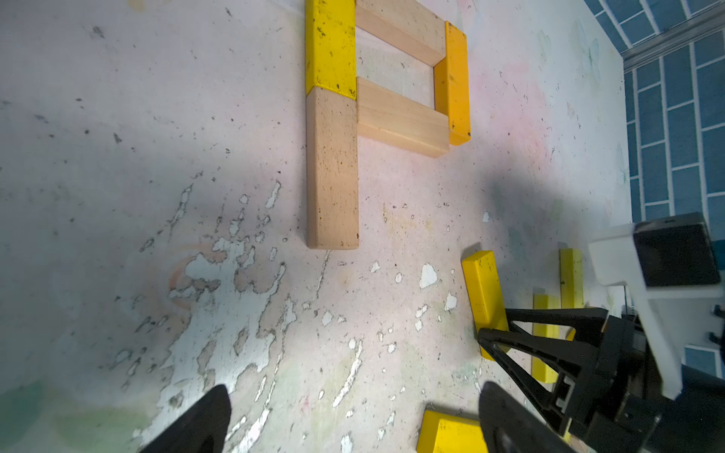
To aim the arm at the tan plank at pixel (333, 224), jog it 0.01 metres left and 0.03 metres up.
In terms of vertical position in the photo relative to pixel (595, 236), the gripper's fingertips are further down.
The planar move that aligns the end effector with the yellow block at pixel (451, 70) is 0.08 metres right and 0.11 metres up.
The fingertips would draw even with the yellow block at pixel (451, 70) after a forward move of 0.19 metres.
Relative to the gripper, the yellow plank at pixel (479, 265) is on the right.
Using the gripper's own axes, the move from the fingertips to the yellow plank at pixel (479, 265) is 0.11 metres right, 0.03 metres down and 0.13 metres forward.
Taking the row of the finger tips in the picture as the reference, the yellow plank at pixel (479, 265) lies above it.
